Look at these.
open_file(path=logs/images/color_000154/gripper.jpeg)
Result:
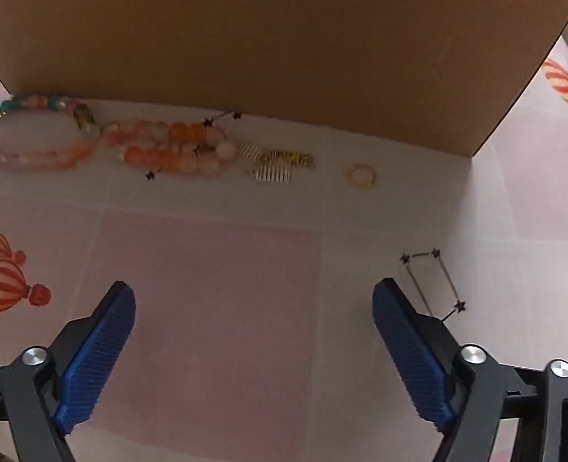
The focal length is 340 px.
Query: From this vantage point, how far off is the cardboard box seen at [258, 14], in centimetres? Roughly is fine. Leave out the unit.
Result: 11
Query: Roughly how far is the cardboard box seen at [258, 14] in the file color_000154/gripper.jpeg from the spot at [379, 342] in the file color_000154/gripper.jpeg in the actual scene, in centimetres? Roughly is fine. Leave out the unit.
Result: 14
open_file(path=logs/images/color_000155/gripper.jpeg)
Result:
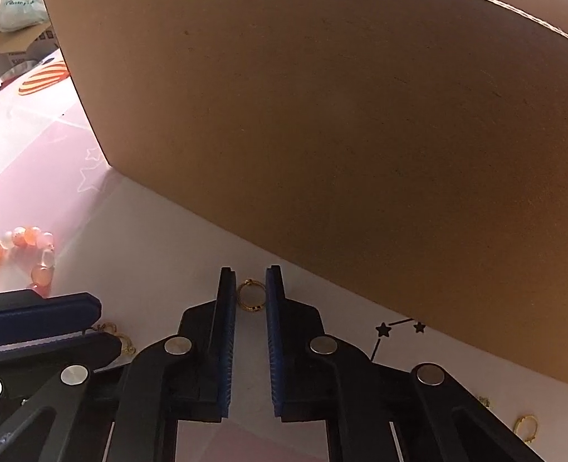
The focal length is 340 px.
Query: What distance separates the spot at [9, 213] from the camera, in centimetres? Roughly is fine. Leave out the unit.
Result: 16
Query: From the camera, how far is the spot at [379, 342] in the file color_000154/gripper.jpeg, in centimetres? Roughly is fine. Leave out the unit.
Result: 13
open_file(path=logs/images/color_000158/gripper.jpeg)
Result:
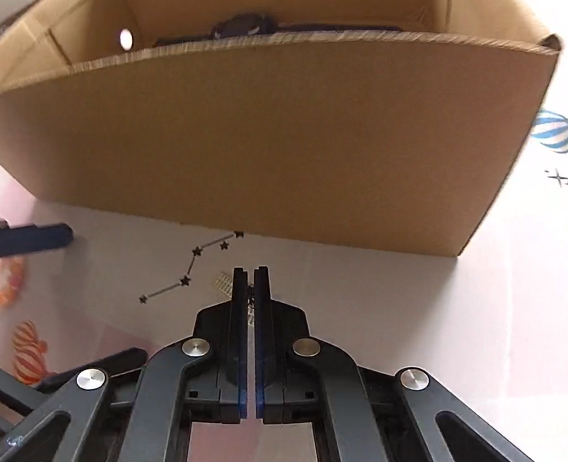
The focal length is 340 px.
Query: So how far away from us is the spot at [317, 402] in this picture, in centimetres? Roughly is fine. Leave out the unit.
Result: 7
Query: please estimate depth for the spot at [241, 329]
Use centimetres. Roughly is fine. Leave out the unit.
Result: 9
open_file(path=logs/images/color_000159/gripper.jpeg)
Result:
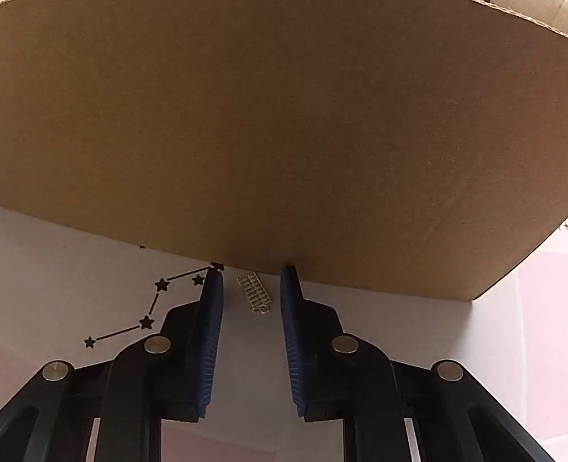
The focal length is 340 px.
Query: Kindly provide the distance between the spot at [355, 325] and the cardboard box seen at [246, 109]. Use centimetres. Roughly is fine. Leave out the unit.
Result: 9
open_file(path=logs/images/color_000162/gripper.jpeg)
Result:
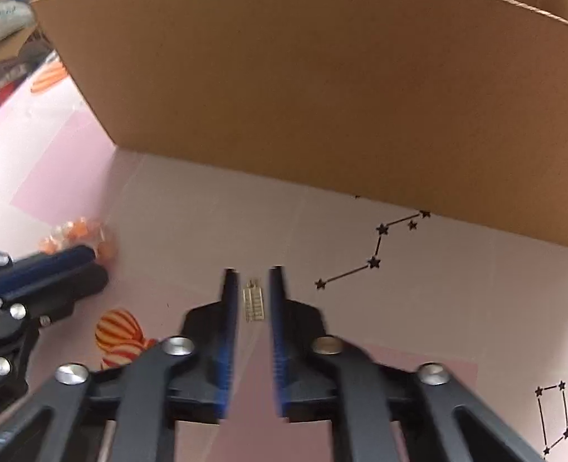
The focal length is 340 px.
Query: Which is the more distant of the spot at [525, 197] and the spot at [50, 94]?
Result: spot at [50, 94]
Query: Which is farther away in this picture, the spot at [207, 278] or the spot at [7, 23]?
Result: spot at [7, 23]
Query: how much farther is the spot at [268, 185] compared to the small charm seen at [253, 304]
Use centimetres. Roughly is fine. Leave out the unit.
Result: 3
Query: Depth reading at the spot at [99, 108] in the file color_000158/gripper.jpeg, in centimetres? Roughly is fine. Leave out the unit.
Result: 10
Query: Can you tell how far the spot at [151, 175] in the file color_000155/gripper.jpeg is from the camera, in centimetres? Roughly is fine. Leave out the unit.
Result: 15
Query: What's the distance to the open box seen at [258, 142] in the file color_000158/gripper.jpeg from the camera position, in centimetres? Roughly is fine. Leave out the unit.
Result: 10
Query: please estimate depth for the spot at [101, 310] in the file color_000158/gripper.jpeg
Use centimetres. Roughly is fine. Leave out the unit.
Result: 17
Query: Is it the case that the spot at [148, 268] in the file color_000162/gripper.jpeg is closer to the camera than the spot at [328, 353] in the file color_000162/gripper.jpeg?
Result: no
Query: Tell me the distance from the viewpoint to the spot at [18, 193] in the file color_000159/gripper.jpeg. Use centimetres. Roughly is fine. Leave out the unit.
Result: 12
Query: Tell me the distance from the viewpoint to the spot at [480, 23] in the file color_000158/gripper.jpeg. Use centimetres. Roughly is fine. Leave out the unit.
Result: 9
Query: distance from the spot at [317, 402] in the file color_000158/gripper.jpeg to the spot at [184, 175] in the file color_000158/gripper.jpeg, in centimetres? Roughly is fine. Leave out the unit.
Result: 10
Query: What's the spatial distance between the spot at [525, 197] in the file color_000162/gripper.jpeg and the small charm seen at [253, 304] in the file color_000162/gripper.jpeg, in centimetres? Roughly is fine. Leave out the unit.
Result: 12
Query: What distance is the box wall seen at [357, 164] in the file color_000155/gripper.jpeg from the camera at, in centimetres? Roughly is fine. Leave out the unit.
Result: 9
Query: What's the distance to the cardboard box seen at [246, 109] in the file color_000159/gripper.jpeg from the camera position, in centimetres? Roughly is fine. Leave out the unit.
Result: 6
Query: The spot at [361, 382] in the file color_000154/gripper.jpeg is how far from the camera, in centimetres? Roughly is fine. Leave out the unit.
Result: 12
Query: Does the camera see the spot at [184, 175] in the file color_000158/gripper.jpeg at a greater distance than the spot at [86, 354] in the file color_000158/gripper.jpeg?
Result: no
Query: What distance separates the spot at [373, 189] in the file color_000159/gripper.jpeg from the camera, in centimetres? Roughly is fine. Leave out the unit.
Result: 8
